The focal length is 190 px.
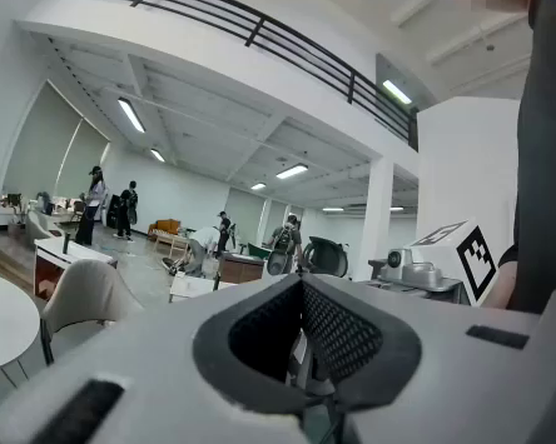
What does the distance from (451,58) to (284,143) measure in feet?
13.017

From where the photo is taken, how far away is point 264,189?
4880 millimetres

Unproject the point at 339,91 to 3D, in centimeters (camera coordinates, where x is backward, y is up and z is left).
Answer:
(-205.4, 173.0, -81.7)

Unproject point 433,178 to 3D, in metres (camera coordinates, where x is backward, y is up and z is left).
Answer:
(-2.280, 0.580, -2.379)

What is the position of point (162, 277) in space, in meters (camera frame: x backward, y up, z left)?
(-3.380, -1.100, 2.181)

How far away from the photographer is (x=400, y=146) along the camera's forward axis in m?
2.303

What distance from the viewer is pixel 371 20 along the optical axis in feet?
6.732

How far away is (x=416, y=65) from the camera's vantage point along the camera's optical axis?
2444 mm

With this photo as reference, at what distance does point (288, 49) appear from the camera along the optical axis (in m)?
1.743

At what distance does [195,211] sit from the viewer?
208.76 inches

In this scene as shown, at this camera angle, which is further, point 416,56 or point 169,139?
point 169,139

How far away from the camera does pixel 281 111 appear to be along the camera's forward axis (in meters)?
1.772

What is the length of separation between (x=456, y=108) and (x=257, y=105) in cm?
312.9

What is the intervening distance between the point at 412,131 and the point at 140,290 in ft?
17.380

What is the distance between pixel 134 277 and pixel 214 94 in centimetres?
321.1

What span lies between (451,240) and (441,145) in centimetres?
332.7

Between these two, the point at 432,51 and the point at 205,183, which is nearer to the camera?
the point at 432,51

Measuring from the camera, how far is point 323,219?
515.2 cm

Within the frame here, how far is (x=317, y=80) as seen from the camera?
1.948 m

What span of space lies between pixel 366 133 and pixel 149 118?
399.8 centimetres

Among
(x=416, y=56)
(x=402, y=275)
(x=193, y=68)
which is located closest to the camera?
(x=402, y=275)

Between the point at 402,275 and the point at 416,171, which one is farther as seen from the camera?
the point at 416,171

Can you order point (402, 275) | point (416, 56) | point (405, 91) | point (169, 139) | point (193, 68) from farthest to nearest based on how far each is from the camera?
point (169, 139) > point (405, 91) > point (416, 56) > point (193, 68) > point (402, 275)
